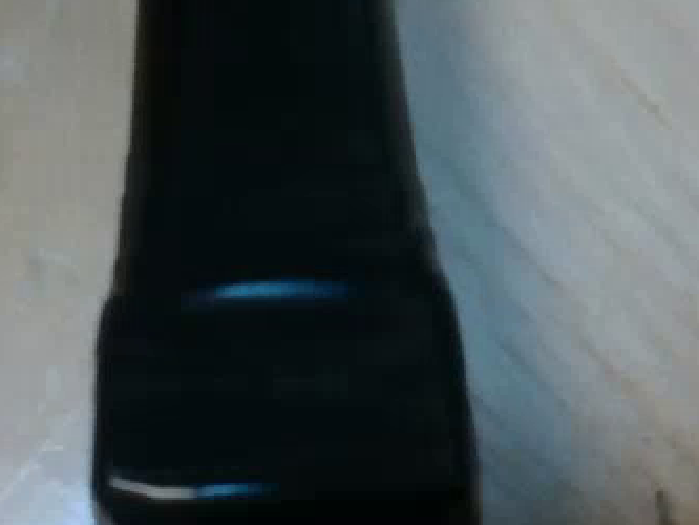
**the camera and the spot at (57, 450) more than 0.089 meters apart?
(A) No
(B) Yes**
(B) Yes

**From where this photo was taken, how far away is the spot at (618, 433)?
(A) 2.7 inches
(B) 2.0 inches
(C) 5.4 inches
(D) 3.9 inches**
(C) 5.4 inches

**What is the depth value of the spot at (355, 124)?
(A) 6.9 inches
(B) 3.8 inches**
(B) 3.8 inches

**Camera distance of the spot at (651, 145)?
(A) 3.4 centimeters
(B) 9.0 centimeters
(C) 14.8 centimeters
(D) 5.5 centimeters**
(C) 14.8 centimeters

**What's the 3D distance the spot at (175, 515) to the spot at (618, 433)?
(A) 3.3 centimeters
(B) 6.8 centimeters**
(B) 6.8 centimeters

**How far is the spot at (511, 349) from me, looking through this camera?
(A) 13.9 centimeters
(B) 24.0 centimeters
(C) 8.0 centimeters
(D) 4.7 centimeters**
(A) 13.9 centimeters

